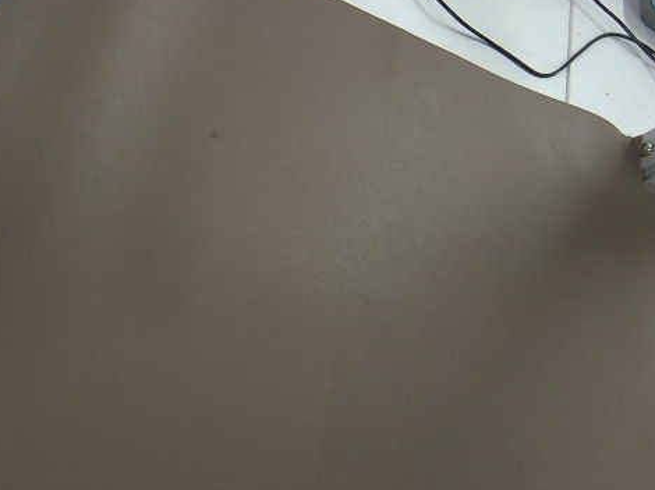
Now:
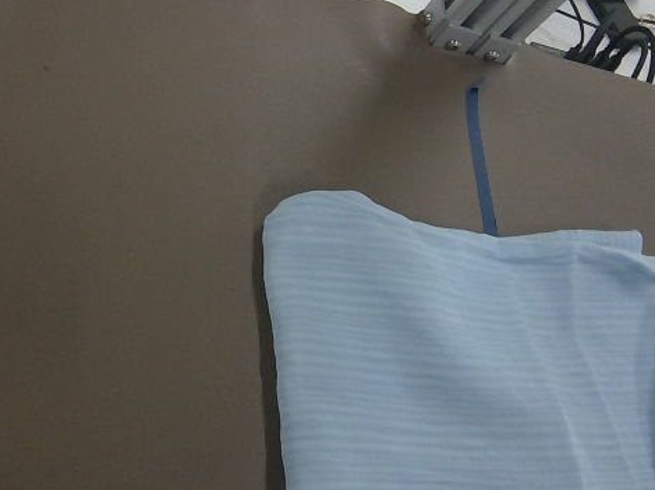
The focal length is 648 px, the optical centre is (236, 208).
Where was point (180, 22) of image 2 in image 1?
[366, 104]
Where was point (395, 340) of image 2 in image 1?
out of view
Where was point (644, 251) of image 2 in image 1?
out of view
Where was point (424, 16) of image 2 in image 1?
[643, 144]
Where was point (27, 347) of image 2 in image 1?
[136, 477]
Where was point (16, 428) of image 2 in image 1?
out of view
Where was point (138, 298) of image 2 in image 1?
[268, 439]
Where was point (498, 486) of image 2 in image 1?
out of view
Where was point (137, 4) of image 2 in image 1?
[323, 75]
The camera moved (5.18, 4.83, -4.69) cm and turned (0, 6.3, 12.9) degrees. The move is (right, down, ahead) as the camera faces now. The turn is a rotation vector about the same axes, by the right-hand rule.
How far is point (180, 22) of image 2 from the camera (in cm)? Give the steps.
Same point in image 1: (366, 104)
Lens distortion: small
Corrected for the turn = (366, 104) rotated by (0, -6.3, -12.9) degrees = (268, 87)
Disparity in x = 268 − 180 = 88 px
Pixels from centre = 268 − 236 = 32 px
Depth = (focal length × move right − pixels from centre × move ahead) / disparity = (648 × 5.18 − 32 × (-4.69)) / 88 = (3356.64 − (-150.08)) / 88 = 3506.72 / 88 = 39.8 cm
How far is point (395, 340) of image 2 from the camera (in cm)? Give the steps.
Same point in image 1: out of view, so can't triangulate
Estimated depth ≈ 34.4 cm
